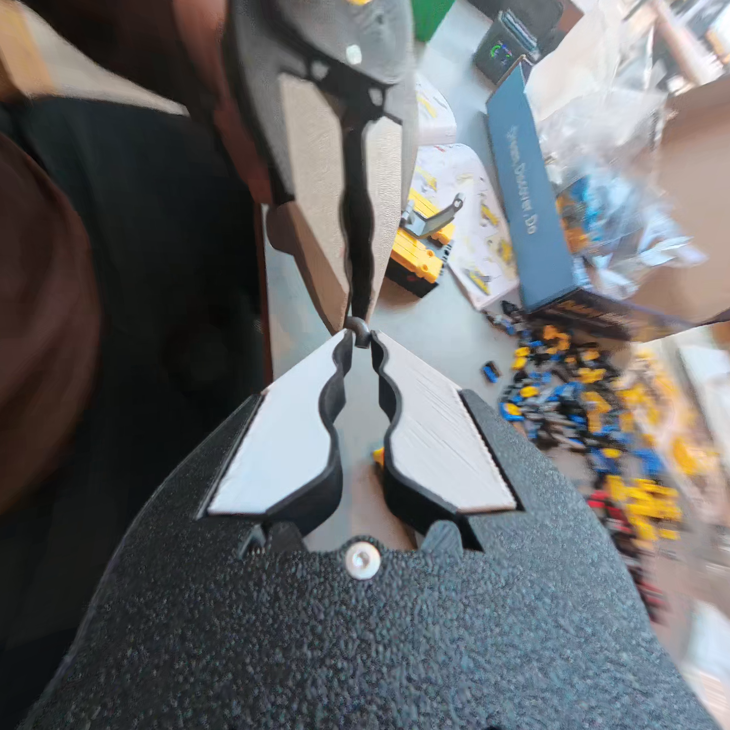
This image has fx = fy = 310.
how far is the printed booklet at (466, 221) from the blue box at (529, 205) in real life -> 0.077 m
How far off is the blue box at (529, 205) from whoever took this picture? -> 0.334 m
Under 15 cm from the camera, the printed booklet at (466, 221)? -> no
